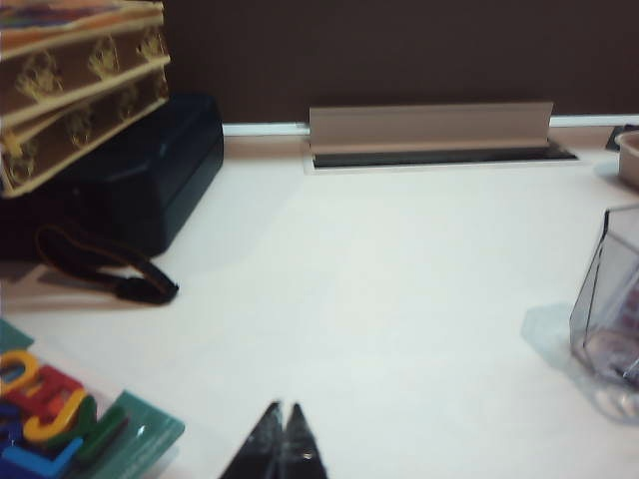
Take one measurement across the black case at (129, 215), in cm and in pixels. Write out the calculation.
Actual span ≈ 10.4 cm
Opposite edges: (91, 152), (153, 255)
Apparent span = sqrt((153 - 91)^2 + (255 - 152)^2) = 120 px
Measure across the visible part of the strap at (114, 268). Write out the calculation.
Actual span ≈ 12.1 cm
Opposite edges: (35, 233), (175, 295)
Apparent span = sqrt((175 - 35)^2 + (295 - 233)^2) = 153 px
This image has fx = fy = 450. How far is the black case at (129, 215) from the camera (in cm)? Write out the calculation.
Distance from the camera = focal length * actual span / apparent span = 450 * 10.4 / 120 = 39.0 cm
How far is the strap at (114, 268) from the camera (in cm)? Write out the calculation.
Distance from the camera = focal length * actual span / apparent span = 450 * 12.1 / 153 = 35.6 cm
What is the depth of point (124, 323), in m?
0.352
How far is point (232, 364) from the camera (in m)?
0.317
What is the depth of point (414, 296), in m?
0.380
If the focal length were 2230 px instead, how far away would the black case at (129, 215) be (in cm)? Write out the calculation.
Distance from the camera = focal length * actual span / apparent span = 2230 * 10.4 / 120 = 193.3 cm
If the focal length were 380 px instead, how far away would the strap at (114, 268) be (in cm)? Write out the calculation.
Distance from the camera = focal length * actual span / apparent span = 380 * 12.1 / 153 = 30.1 cm
